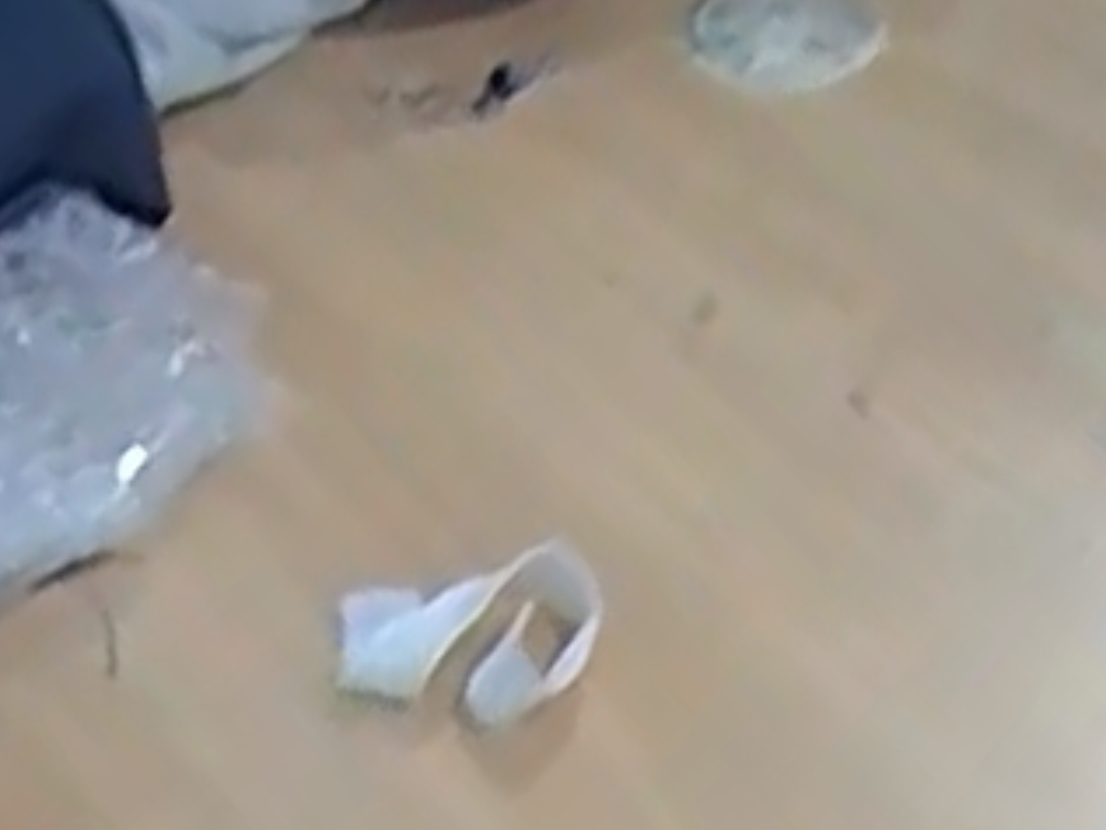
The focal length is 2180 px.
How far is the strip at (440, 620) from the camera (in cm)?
50.5
